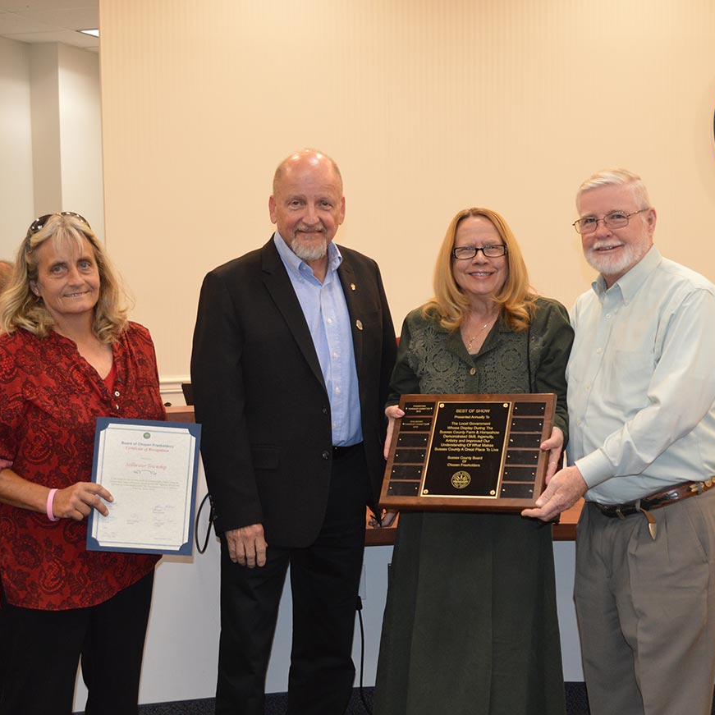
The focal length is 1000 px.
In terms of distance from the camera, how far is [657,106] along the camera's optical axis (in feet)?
17.2

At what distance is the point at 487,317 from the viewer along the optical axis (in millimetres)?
2595

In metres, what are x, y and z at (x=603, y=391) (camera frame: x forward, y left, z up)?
(2.41, -0.59, -0.08)

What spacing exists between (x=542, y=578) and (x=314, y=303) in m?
0.92

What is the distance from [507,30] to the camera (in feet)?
17.1

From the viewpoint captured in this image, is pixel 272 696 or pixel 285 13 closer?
pixel 272 696

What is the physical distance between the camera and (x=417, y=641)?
2571 mm

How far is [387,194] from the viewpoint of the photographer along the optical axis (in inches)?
207

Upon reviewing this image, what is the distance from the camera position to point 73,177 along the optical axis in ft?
25.8

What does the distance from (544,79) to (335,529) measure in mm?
3380

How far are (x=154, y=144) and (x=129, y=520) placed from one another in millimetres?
3308

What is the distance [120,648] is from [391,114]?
11.7 ft

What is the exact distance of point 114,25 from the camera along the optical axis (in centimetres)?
501

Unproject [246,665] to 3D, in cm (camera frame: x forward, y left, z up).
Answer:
(256, 29, -80)

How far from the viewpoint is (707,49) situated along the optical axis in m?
5.21

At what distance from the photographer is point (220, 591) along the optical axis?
3.00 meters

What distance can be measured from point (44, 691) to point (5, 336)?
2.59ft

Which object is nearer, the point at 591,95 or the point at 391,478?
the point at 391,478

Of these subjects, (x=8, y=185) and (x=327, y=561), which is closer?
(x=327, y=561)

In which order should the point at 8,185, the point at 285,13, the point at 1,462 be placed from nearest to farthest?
the point at 1,462, the point at 285,13, the point at 8,185

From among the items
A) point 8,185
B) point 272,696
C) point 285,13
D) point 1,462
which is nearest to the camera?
point 1,462

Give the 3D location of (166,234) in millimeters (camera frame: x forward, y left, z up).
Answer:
(5144, 985, 634)

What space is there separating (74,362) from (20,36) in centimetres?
614
